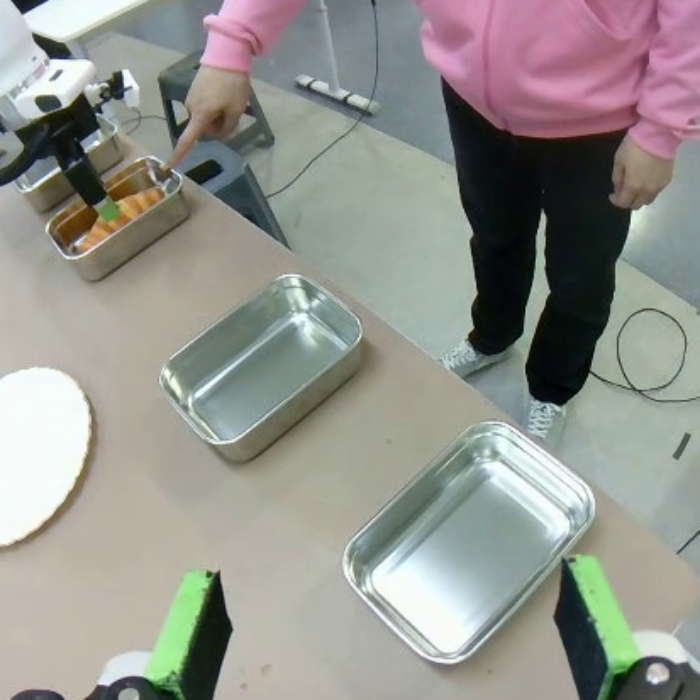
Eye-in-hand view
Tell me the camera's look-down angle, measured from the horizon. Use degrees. 53
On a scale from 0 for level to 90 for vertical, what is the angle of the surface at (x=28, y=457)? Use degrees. 1
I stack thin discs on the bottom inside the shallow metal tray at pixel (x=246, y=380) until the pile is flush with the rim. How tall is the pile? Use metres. 0.050
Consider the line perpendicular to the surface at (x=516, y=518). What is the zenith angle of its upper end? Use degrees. 1
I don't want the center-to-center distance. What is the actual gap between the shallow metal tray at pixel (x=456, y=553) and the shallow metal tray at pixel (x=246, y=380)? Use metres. 0.125
